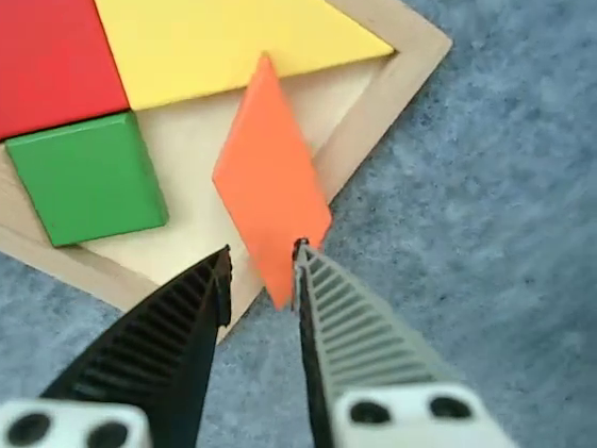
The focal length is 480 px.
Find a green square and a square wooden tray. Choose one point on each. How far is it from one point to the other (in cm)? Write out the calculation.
Green square: at (87, 171), depth ~ 13.5 cm
Square wooden tray: at (347, 104), depth ~ 13.3 cm
Gap in the image plane ~ 7.5 cm
Depth gap = 13.5 - 13.3 = 0.2 cm
Straight-line distance = sqrt(gap in the image plane**2 + depth gap**2) = sqrt(7.5**2 + 0.2**2) = 7.5 cm
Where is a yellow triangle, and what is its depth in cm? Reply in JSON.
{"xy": [194, 6], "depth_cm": 11.7}
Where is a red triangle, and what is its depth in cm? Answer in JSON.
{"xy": [20, 64], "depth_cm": 12.3}
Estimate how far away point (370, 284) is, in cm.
16.3
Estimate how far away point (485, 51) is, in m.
0.129
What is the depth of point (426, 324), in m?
0.169
